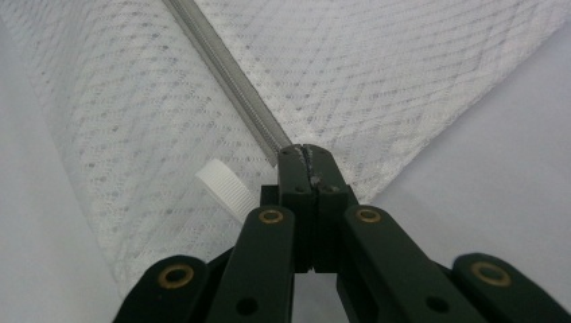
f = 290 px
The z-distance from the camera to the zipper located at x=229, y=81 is 118 mm.
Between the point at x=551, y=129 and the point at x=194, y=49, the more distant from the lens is the point at x=194, y=49.
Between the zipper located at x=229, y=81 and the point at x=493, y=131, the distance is 102 mm.
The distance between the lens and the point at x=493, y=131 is 107 mm.
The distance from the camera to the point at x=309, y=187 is 76 mm.
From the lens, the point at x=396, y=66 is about 123 mm away.
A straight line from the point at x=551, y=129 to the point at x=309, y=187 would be 95 mm long.
